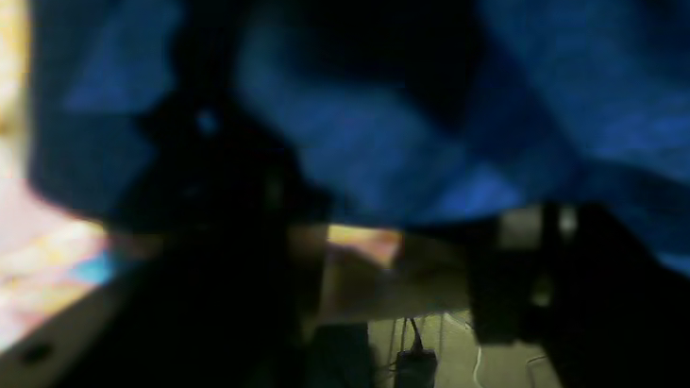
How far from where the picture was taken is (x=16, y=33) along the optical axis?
98 millimetres

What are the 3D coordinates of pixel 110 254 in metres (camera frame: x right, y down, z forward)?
(-0.050, 0.013, 0.119)

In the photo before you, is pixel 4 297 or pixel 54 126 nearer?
pixel 54 126

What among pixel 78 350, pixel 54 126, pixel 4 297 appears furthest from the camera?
pixel 4 297

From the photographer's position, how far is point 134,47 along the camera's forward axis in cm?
9.3

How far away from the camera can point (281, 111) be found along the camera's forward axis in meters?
0.10

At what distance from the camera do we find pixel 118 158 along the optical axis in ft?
0.34

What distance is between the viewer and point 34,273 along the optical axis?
0.418 ft

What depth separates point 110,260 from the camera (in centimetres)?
12.0

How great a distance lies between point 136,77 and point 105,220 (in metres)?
0.03

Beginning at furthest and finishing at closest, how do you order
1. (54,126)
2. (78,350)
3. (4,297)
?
(4,297)
(54,126)
(78,350)

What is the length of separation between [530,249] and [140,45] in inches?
3.00

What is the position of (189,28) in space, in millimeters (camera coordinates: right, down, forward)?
(-26, -28, 91)

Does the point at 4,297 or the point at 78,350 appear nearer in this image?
the point at 78,350

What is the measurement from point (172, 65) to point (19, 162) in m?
0.04

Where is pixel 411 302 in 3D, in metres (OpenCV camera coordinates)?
(0.016, 0.026, 0.120)

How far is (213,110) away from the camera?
9.8 cm

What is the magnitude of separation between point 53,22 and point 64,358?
0.06 m

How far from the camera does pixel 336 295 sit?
0.392ft

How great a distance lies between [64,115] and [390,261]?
6.9 cm

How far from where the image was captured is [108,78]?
96 millimetres

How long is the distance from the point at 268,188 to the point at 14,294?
0.250 ft
